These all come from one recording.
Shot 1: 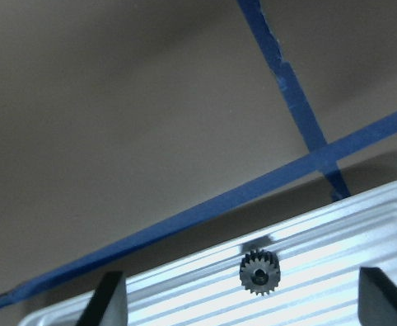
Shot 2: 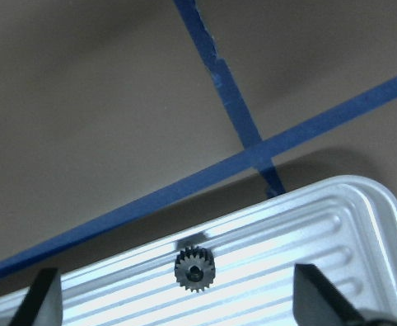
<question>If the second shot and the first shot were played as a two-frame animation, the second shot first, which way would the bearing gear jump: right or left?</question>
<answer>right</answer>
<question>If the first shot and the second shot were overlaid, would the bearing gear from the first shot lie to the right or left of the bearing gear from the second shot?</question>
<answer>right</answer>
